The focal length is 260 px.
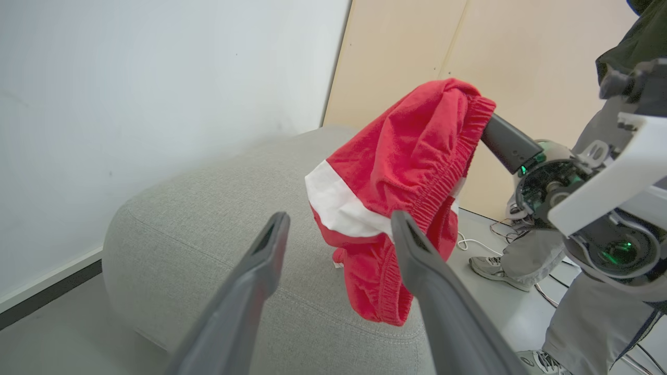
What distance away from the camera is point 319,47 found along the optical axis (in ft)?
4.077

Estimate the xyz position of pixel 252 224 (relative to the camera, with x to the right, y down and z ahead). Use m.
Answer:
(-0.128, 0.041, 0.401)

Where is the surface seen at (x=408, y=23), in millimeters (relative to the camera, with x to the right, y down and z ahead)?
(374, -876, 1244)

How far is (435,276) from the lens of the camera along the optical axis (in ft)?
0.241

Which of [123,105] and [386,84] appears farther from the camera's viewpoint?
[386,84]

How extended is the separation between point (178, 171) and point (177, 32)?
14.48 inches

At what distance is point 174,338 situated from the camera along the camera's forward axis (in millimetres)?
389

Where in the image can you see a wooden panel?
(521, 51)

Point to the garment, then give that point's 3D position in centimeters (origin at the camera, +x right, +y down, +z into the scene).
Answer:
(406, 166), at (5.1, -2.2, 17.5)

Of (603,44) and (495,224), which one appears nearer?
(603,44)

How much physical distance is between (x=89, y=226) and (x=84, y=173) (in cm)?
13.6

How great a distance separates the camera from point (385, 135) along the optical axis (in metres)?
0.187

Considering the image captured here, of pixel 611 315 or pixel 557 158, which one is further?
pixel 611 315

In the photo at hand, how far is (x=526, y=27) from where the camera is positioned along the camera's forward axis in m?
1.124

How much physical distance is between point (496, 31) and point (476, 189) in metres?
0.825

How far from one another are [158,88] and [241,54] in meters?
0.305

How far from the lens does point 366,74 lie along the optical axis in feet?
4.578

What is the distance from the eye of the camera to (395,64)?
1.331m

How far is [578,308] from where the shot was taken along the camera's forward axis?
601 mm
